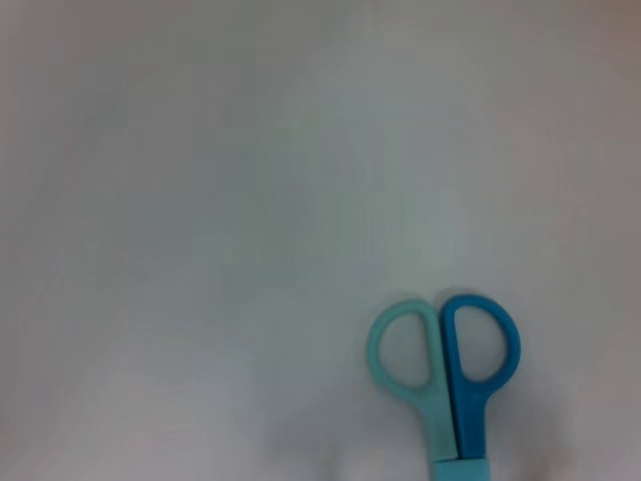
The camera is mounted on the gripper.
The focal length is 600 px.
In camera coordinates, the surface at x=489, y=340 has a depth of 21.7 centimetres.
The camera sees the surface at x=222, y=285 at a depth of 22.5 centimetres.
Measured in 3D, the distance from the surface at x=489, y=340 to the surface at x=121, y=404 is 13.3 centimetres.
The depth of the surface at x=179, y=74 is 24.4 centimetres.
